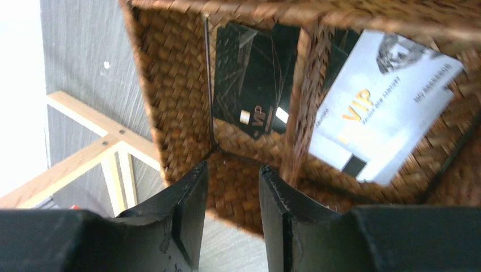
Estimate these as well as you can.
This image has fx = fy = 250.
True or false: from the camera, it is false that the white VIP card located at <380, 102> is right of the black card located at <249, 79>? False
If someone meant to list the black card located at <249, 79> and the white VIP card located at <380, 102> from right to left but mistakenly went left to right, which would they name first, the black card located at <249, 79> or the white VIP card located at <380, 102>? The black card
